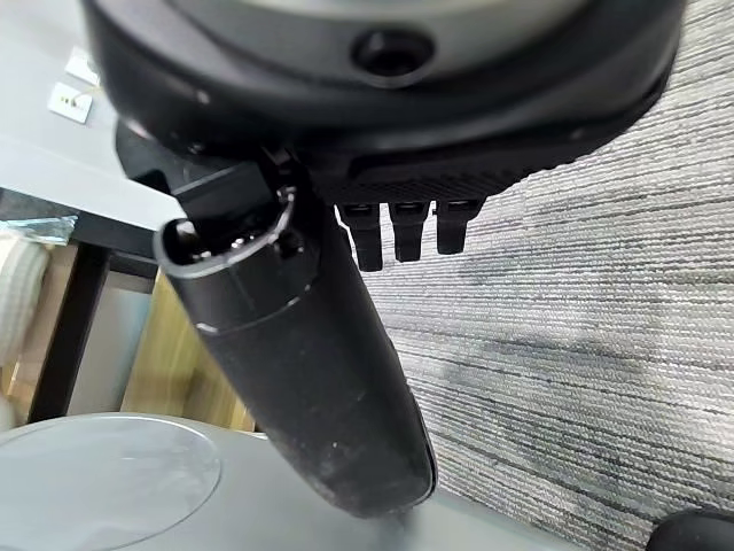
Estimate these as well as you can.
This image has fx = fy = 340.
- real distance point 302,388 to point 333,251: 3 cm
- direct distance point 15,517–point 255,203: 10 cm
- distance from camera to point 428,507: 11 cm
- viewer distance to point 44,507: 9 cm
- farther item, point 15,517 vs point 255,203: point 15,517
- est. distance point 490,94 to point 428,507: 12 cm
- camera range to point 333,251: 7 cm
